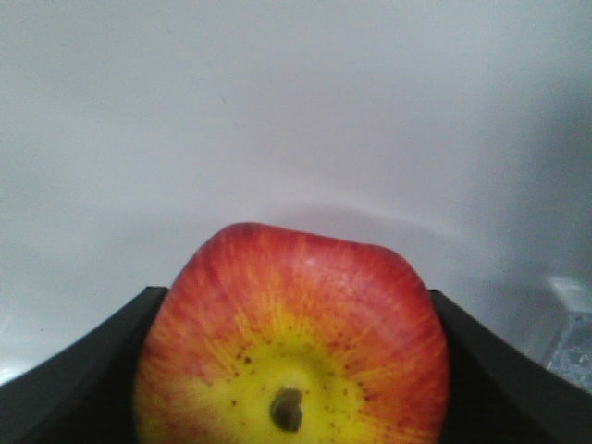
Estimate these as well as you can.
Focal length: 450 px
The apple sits 3 cm from the gripper's fingertips.
